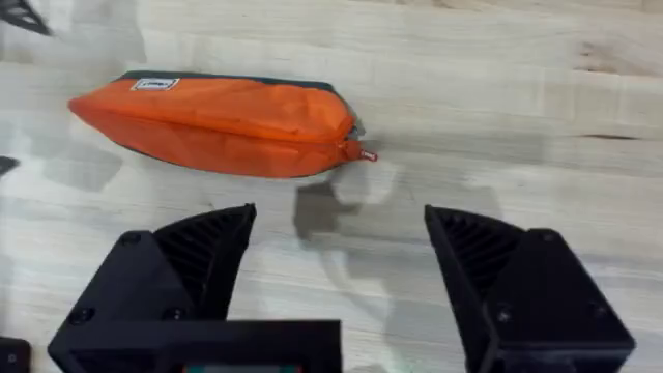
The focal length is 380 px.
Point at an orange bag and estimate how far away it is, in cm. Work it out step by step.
Pixel: (265, 127)
Edge pixels: (77, 114), (349, 133)
Size in pixels = sqrt((349 - 77)^2 + (133 - 114)^2) = 273 px
Actual size: about 22.8 cm
Depth = focal length * actual size / size in pixels = 380 * 22.8 / 273 = 31.7 cm
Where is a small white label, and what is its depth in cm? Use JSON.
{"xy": [148, 83], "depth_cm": 33.1}
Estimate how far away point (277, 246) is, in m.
0.38
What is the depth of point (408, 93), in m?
0.36
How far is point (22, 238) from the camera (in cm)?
39.4
